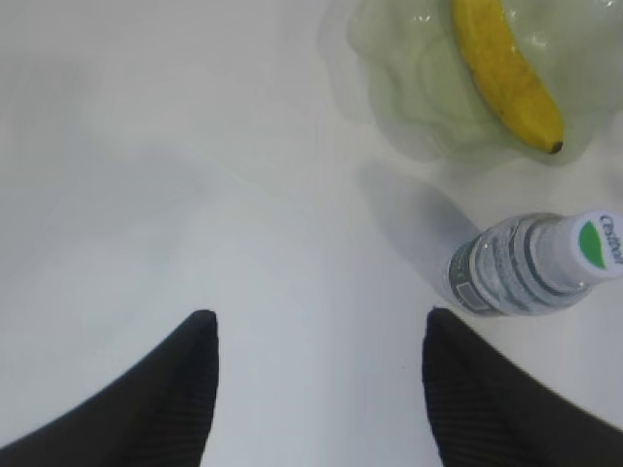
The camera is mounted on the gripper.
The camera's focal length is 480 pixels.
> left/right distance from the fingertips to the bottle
right 11.0 cm
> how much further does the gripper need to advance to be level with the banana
~28.7 cm
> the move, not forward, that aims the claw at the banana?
right 15.0 cm, up 3.5 cm
